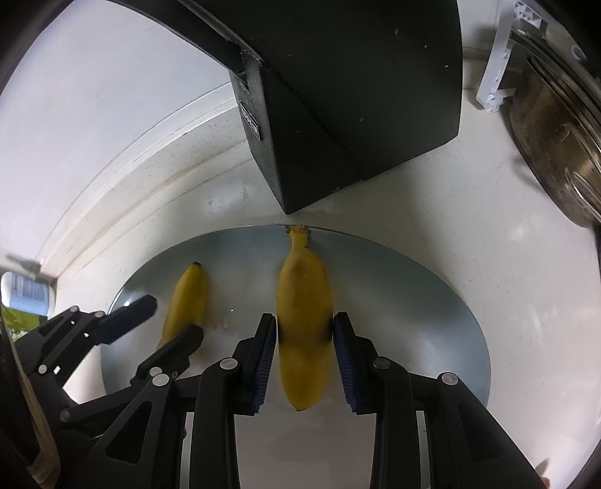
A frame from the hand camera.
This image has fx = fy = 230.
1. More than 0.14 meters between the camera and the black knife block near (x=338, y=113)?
no
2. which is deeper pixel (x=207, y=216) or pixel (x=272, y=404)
pixel (x=207, y=216)
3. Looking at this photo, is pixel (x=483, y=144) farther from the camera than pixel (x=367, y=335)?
yes
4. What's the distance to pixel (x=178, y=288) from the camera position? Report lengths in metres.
0.141
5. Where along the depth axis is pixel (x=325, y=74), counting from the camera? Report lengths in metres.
0.073
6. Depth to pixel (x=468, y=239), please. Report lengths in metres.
0.142
